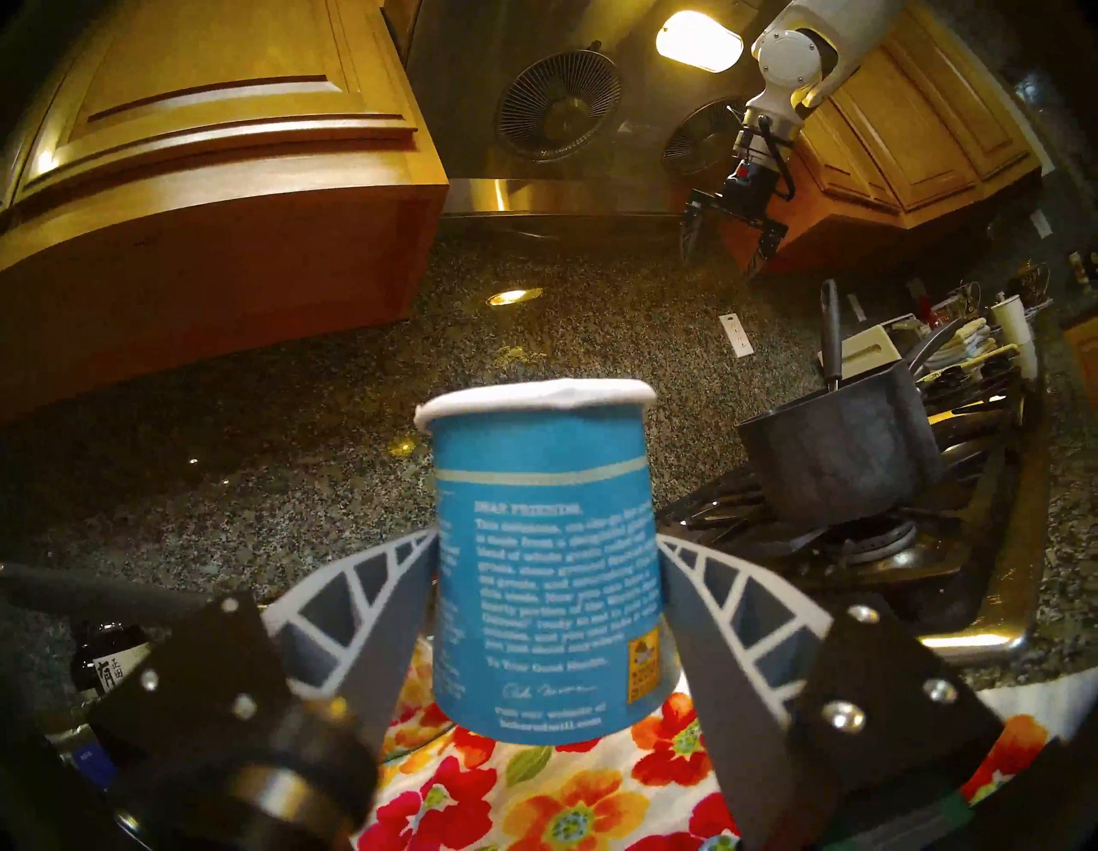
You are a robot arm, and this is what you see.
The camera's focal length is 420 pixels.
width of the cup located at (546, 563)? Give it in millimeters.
about 53 millimeters

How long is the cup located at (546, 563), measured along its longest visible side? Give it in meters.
about 0.078 meters

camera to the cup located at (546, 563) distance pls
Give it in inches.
about 3.4 inches

